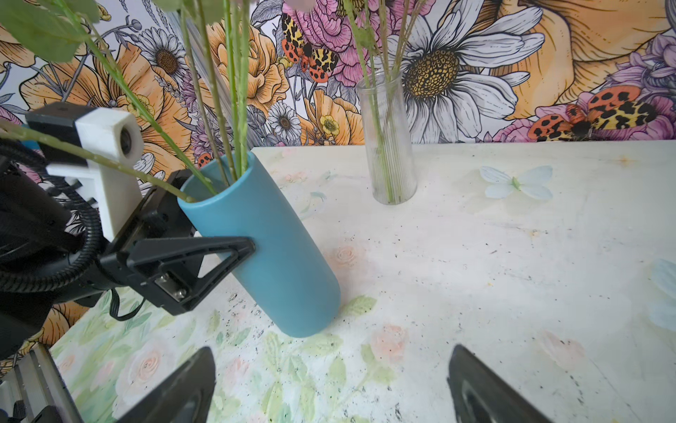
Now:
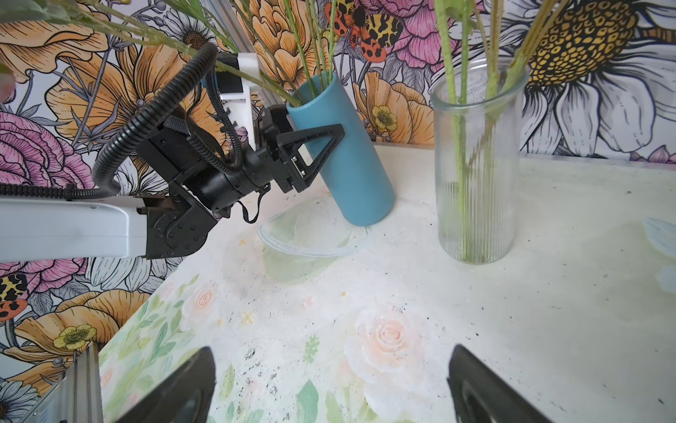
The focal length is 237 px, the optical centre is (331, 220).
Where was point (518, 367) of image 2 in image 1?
[422, 249]
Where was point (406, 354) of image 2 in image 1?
[356, 262]
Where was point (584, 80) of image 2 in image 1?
[443, 94]
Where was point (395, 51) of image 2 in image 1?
[334, 75]
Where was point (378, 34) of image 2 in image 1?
[322, 62]
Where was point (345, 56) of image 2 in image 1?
[298, 77]
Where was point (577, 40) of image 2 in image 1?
[435, 70]
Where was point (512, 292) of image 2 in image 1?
[417, 214]
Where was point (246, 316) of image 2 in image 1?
hidden
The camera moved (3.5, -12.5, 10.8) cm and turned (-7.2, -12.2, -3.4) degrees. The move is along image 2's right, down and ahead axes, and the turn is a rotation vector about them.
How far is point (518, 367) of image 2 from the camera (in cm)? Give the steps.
In image 1: (422, 249)
Lens distortion: small, but non-square pixels can throw off triangulation
Depth: about 23.0 cm
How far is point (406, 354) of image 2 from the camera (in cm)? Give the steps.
In image 1: (356, 262)
Lens distortion: small, but non-square pixels can throw off triangulation
Depth: about 27.6 cm
